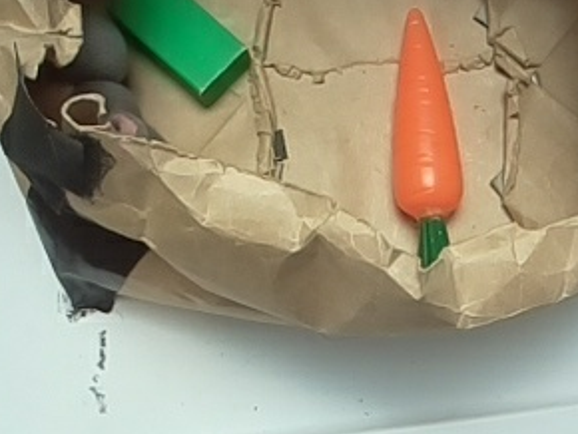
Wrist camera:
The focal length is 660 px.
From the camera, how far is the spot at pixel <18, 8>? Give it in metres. 0.225 metres.
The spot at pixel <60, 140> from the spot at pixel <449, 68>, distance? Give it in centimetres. 18.0 centimetres.
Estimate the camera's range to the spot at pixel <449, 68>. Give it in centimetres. 30.8 centimetres.
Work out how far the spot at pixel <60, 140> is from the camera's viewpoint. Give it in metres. 0.208 metres.
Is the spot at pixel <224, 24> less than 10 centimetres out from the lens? No.
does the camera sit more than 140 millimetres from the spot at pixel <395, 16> Yes.
